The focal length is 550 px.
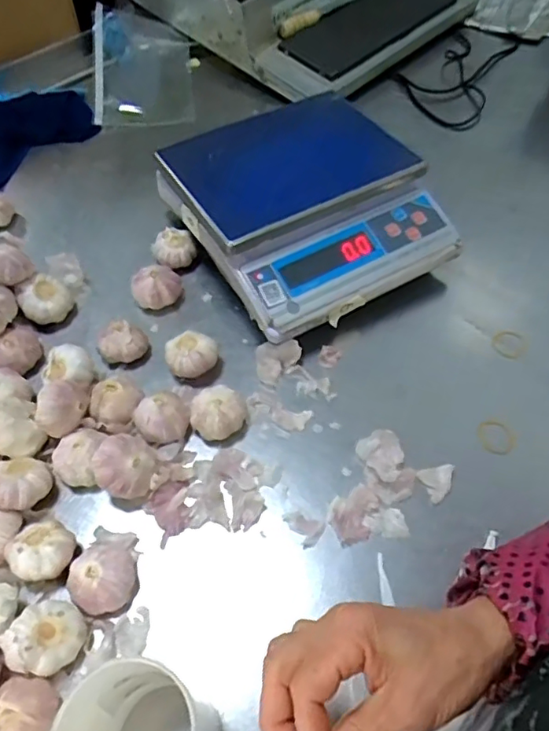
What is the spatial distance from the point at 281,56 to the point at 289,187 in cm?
32.8

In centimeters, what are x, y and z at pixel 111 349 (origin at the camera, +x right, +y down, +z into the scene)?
(-18.7, -1.8, 63.1)

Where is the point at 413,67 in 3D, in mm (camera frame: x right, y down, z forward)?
(269, -577, 1068)

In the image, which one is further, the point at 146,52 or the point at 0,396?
the point at 146,52

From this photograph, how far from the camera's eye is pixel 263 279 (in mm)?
624

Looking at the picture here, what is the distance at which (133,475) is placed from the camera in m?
0.524

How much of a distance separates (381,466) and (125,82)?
35.80 inches

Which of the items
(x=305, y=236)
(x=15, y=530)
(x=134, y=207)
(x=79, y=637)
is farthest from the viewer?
(x=134, y=207)

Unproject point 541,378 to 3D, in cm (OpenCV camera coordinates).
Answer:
(31.2, 1.5, 64.4)

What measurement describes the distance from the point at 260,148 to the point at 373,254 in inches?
10.13

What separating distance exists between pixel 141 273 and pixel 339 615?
504 mm

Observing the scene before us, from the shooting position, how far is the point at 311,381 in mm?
631

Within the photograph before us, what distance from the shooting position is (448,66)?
1104mm

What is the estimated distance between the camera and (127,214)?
2.695 feet

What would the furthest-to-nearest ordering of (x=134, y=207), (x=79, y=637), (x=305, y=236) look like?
(x=134, y=207) → (x=305, y=236) → (x=79, y=637)

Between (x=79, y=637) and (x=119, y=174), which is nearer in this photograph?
(x=79, y=637)

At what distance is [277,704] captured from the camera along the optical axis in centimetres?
30.3

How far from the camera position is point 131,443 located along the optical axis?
53.7cm

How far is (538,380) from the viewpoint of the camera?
64.3 cm

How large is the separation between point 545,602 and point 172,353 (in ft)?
1.423

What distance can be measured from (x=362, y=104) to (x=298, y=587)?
2.798 ft

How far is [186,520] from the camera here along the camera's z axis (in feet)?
1.752

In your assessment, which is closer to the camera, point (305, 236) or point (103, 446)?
point (103, 446)
